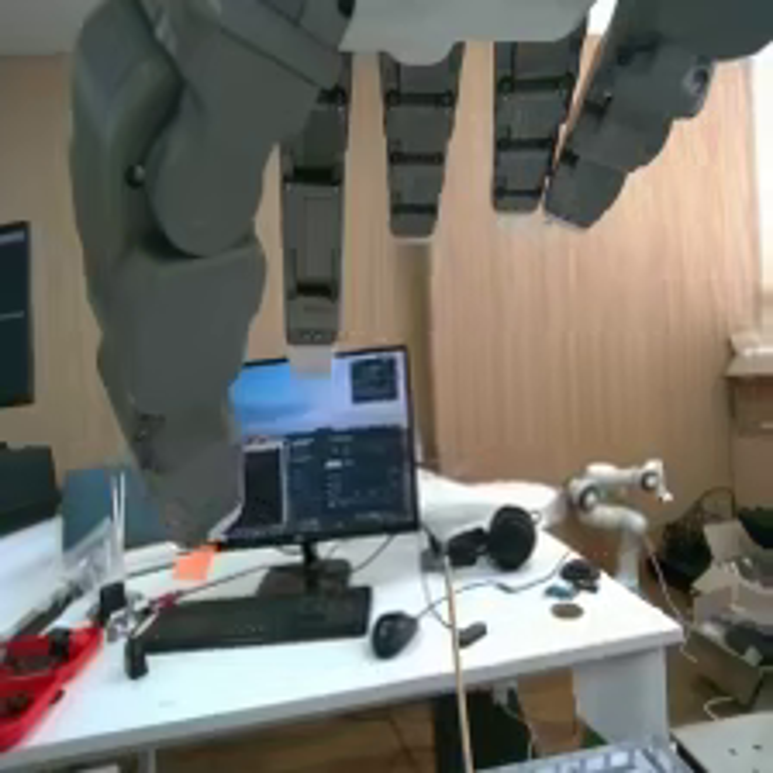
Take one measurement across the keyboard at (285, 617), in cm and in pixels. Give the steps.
True size ~ 42.9 cm
Edge pixels: (146, 630), (366, 611)
Apparent size = sqrt((366 - 146)**2 + (630 - 611)**2) = 221 px
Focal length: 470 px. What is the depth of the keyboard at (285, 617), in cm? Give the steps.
Distance = focal length * true size / apparent size = 470 * 42.9 / 221 = 91.2 cm
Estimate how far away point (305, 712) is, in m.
0.693
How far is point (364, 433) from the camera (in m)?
1.089
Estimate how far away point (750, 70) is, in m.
3.038
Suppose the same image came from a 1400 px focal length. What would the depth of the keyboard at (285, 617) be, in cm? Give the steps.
Distance = focal length * true size / apparent size = 1400 * 42.9 / 221 = 271.8 cm
